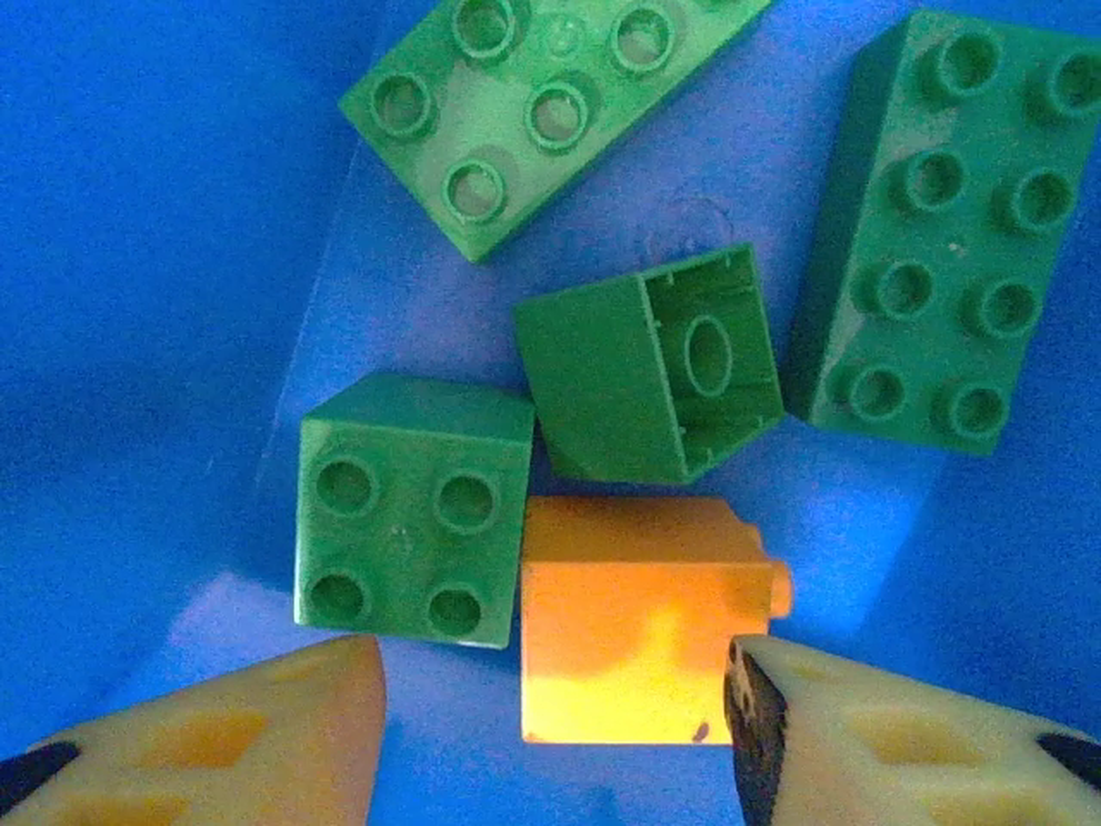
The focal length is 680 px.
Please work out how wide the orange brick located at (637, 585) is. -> 1.5 inches.
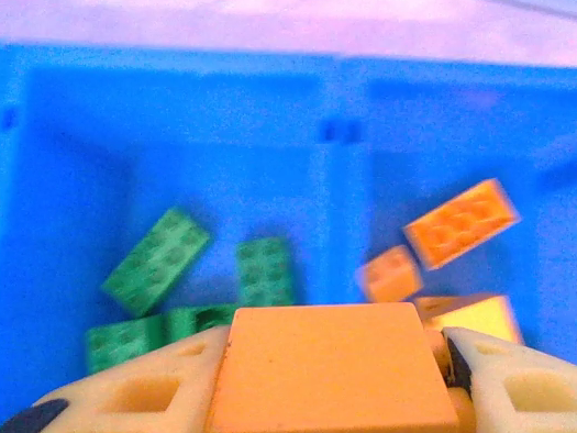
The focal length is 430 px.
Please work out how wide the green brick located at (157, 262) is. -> 1.3 inches.
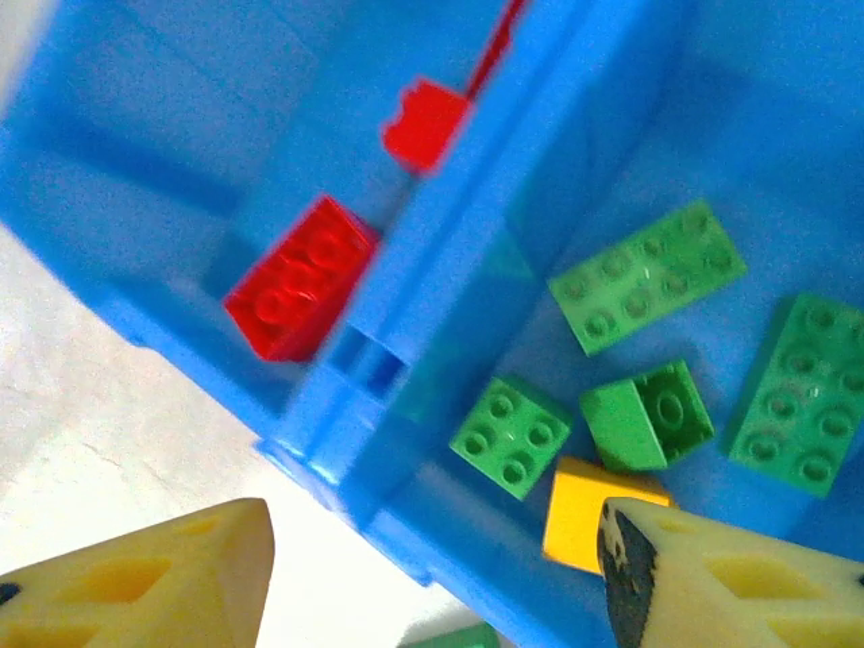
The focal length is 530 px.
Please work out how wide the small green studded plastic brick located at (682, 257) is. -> 1.2 inches.
